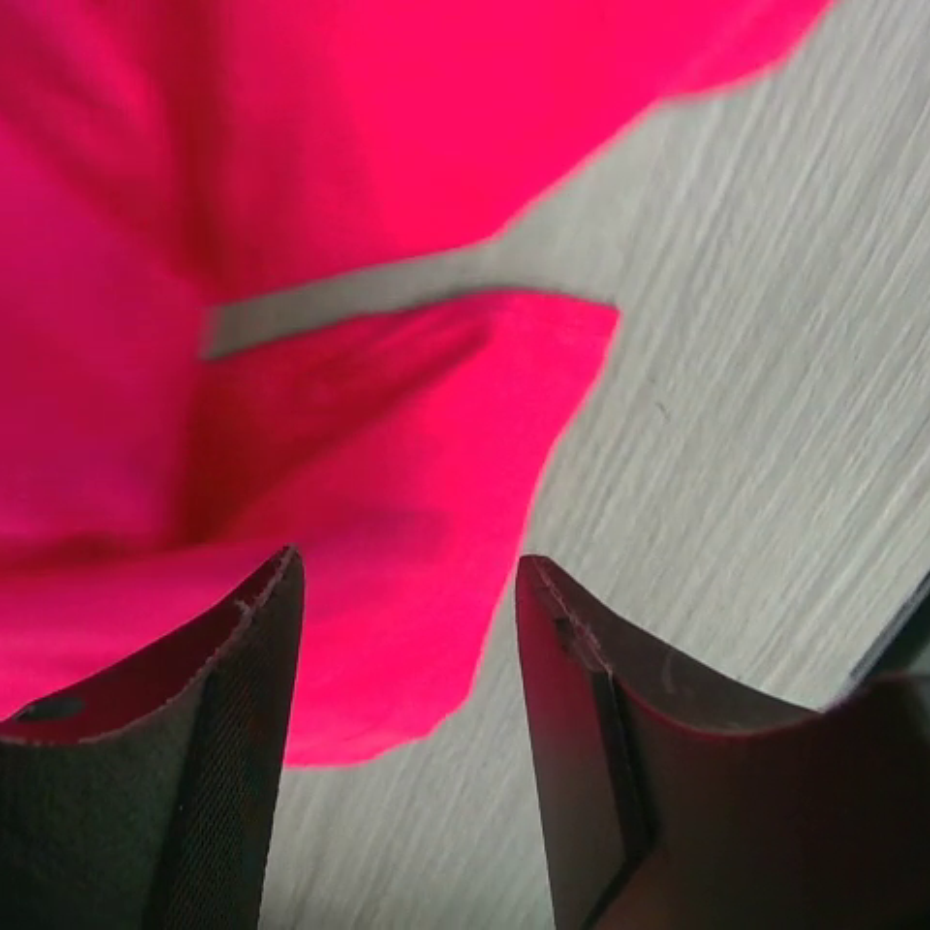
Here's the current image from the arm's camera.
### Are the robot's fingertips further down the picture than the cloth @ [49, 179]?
Yes.

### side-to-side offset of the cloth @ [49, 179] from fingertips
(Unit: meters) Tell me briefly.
About 0.070 metres left.

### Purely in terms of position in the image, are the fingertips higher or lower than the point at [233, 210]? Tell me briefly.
The fingertips are lower in the image.

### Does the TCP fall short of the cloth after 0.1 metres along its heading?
No

